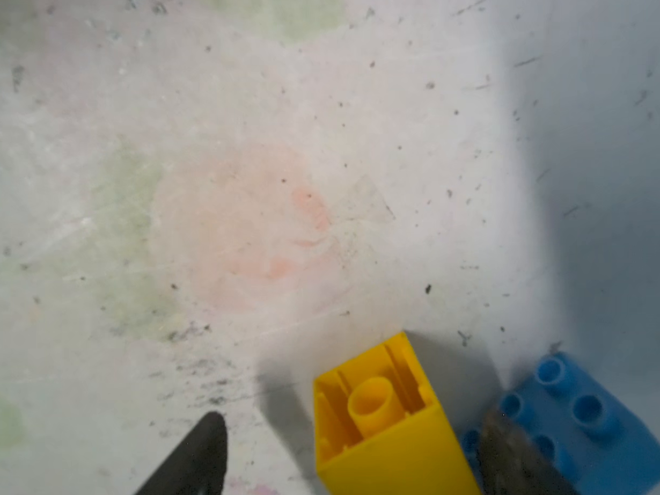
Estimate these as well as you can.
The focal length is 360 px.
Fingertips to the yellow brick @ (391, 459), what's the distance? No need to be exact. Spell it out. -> Sixteen millimetres
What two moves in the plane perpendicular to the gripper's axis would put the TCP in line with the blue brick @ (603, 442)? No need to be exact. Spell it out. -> Right: sixty-eight millimetres and down: two millimetres
